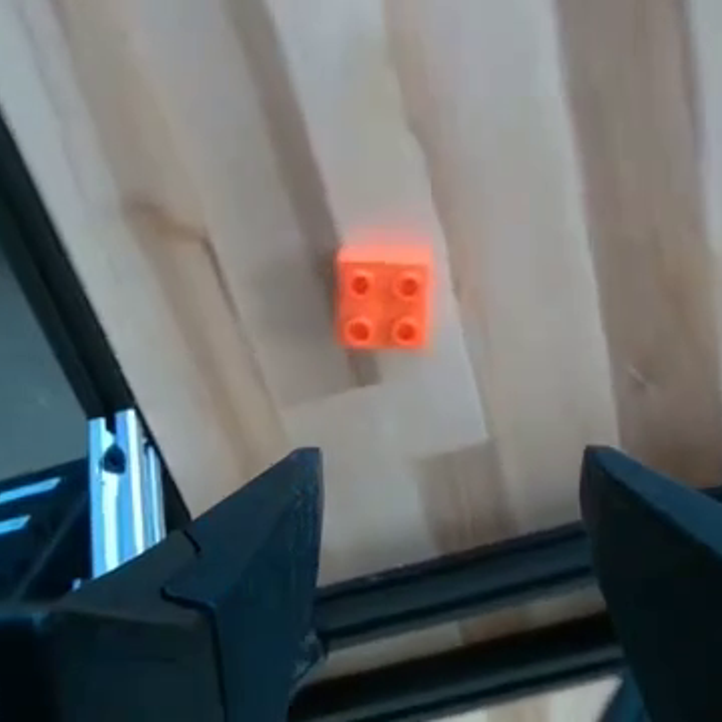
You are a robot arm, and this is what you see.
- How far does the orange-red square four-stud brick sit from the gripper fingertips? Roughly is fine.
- Approximately 5 inches.
